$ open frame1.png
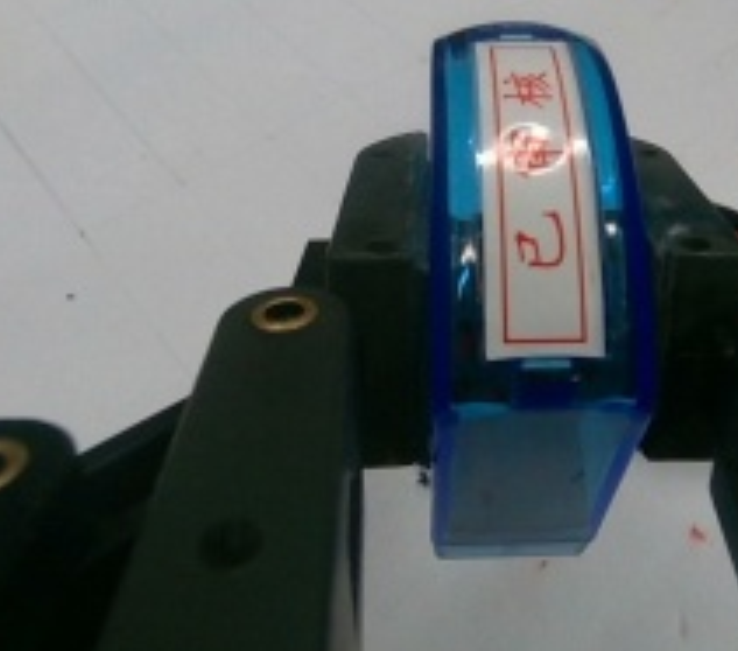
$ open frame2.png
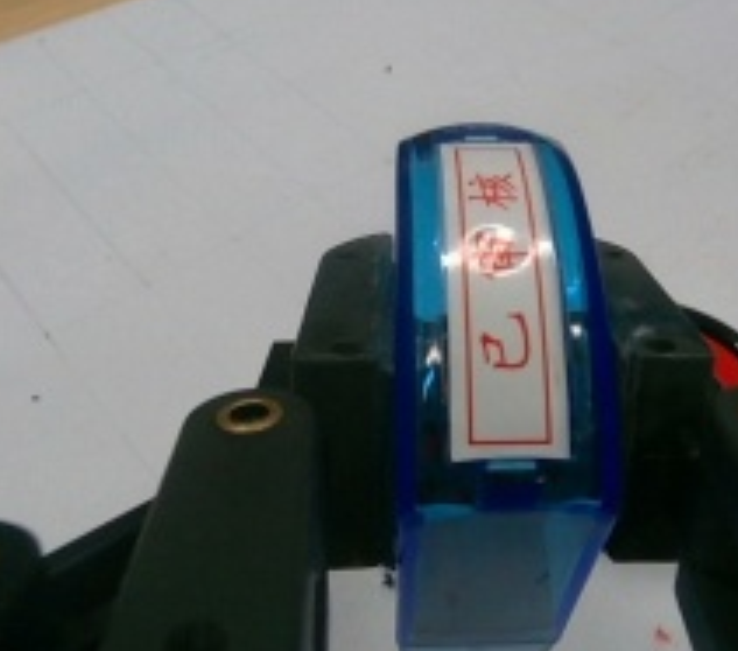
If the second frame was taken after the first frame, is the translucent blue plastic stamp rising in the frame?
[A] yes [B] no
[B]
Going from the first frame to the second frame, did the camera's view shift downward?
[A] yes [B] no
[B]
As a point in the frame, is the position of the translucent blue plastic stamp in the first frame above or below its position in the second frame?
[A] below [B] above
[B]
